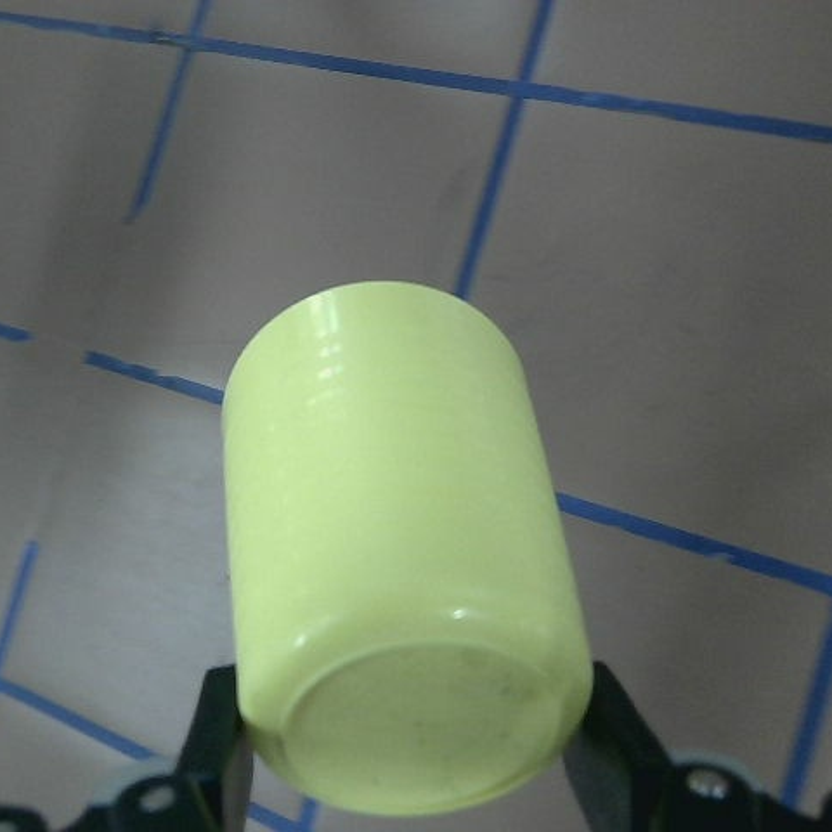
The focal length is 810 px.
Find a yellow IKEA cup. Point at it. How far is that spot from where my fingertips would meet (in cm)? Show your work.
Where the fingertips would meet: at (406, 706), depth ≈ 16.0 cm
Yellow IKEA cup: at (415, 654), depth ≈ 12.1 cm
Ahead = object depth - fingertip depth = 12.1 - 16.0 = -3.9 cm
Right of the fingertips ≈ -0.1 cm
Down from the fingertips ≈ -2.2 cm
Straight-line distance = √(ahead² + right² + down²) = √((-3.9)² + (-0.1)² + (-2.2)²) = 4.5 cm
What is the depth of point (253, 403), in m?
0.164
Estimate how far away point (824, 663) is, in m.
0.413
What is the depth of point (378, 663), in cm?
12.2
